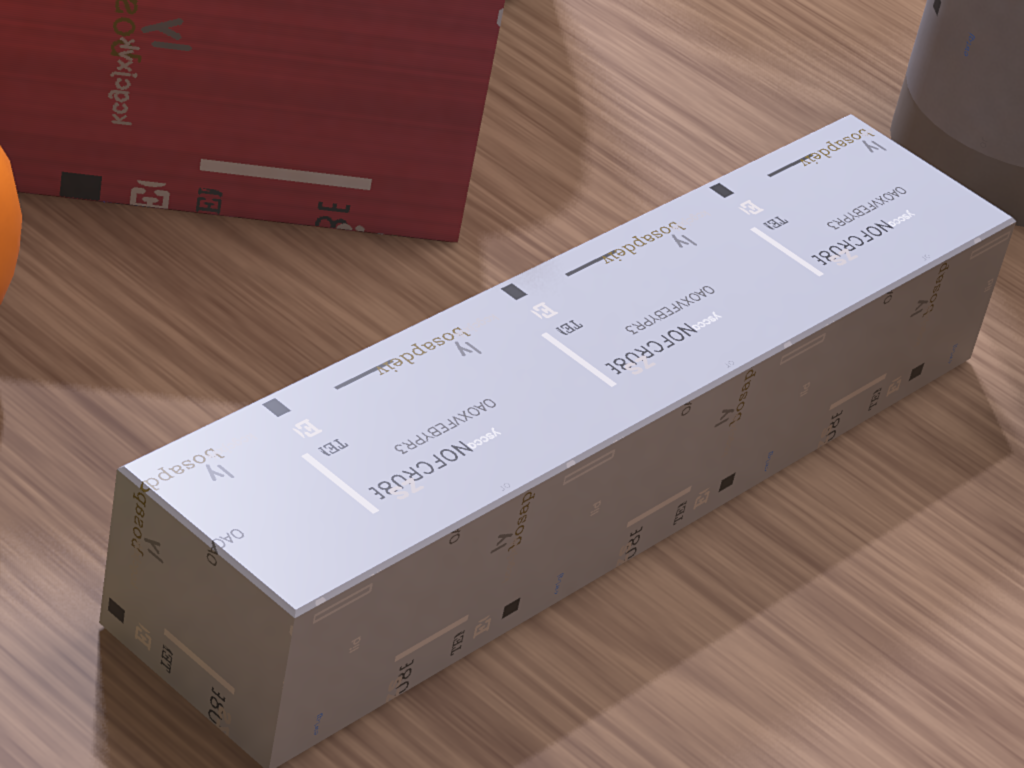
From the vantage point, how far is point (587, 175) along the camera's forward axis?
0.652m

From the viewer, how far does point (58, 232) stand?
0.605 m

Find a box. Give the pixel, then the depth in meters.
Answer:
(539,434), 0.523 meters

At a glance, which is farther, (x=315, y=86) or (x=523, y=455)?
(x=315, y=86)

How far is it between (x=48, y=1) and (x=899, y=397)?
184 millimetres

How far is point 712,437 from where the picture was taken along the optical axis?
0.553 meters

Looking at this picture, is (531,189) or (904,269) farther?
(531,189)

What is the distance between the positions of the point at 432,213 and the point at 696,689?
0.434ft

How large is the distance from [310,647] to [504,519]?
0.044m

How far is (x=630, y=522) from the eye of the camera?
0.548m

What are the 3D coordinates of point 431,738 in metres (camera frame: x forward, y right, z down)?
(0.513, -0.014, 0.060)

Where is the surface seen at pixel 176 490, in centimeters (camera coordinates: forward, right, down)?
(49.6, -5.5, 1.7)

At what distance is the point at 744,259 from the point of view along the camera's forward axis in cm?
57.4

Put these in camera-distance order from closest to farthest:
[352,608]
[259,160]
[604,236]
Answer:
1. [352,608]
2. [604,236]
3. [259,160]

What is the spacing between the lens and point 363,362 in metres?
0.530

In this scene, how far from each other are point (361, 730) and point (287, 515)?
42 millimetres

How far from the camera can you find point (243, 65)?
1.953ft

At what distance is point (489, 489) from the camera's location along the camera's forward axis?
50.9 cm
